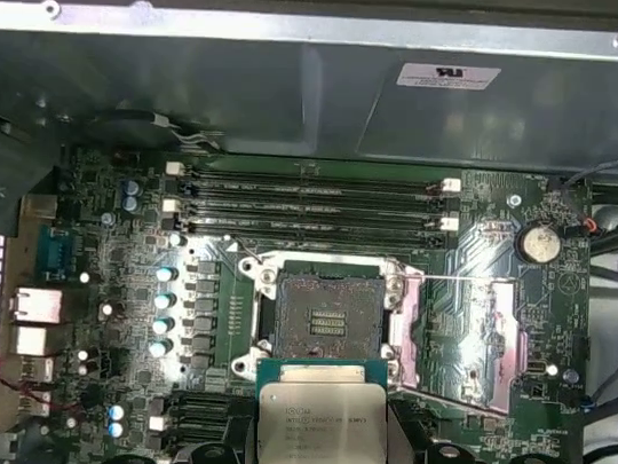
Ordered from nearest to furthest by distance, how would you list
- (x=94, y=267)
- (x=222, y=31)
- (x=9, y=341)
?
(x=222, y=31), (x=9, y=341), (x=94, y=267)

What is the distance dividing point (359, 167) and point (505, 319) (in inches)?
4.32

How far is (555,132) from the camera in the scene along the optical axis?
0.193m

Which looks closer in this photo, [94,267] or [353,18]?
[353,18]

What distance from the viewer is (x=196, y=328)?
245mm

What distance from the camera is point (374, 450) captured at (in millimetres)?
150

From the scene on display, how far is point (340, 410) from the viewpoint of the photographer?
151 millimetres

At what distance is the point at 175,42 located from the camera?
0.115 meters

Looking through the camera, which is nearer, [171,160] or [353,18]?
[353,18]

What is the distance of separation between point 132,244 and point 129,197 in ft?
0.089

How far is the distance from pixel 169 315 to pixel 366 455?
14.4cm

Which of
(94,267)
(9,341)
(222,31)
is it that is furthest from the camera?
(94,267)

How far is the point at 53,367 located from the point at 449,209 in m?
0.227

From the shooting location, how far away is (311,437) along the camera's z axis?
149 mm

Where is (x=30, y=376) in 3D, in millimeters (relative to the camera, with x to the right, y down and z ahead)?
(-149, 77, 234)

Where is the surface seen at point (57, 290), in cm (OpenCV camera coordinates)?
(-12.8, 3.0, 22.5)

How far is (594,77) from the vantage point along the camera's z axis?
0.126 m

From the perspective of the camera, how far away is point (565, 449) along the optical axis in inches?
9.69

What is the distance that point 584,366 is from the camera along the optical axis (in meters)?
0.249

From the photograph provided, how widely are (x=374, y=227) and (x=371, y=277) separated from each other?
1.10 inches

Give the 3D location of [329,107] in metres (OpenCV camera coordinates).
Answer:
(0.008, -0.050, 0.183)

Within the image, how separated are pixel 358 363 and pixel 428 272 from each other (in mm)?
111

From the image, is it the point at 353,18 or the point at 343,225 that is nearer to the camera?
the point at 353,18
